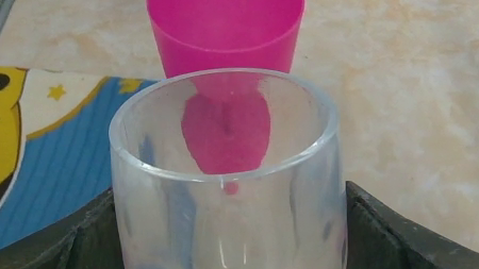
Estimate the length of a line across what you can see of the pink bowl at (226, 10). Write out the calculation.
Actual size: about 8.0 cm
Edge pixels: (151, 16), (304, 10)
Size in pixels = sqrt((304 - 151)^2 + (16 - 10)^2) = 153 px
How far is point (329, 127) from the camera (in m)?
0.101
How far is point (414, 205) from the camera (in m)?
0.327
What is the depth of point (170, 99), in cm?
12.9
